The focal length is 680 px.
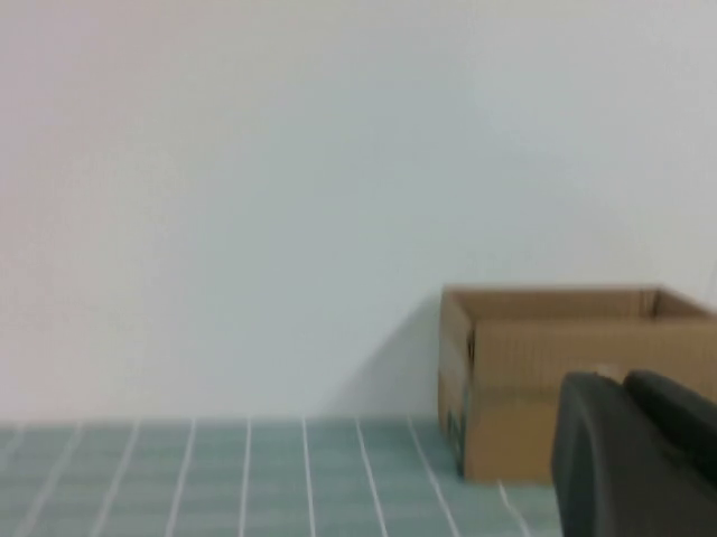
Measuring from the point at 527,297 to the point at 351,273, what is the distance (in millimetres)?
156

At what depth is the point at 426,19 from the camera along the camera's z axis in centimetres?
52.5

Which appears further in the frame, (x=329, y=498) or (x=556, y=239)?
(x=556, y=239)

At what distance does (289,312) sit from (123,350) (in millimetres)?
144

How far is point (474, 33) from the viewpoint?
530 millimetres

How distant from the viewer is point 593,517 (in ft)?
0.216

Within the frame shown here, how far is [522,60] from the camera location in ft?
1.768

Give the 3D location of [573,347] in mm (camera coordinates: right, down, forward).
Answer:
(153, 45, 480)

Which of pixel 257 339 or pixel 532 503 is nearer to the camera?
pixel 532 503

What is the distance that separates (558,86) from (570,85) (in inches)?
0.40

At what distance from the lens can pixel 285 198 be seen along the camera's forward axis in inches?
21.81

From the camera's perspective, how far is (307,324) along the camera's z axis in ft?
1.920

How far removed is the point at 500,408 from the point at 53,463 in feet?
1.127

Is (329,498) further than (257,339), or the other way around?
(257,339)

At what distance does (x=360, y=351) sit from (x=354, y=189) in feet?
0.470

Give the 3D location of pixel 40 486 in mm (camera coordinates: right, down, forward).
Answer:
(-229, 148, 500)

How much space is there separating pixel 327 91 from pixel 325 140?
3.8cm

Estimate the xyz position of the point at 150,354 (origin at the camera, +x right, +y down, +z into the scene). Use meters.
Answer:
(-0.174, 0.060, 0.582)

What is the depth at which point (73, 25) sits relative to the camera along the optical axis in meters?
0.508

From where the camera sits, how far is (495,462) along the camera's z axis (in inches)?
19.76

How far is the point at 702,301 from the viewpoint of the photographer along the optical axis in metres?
0.610
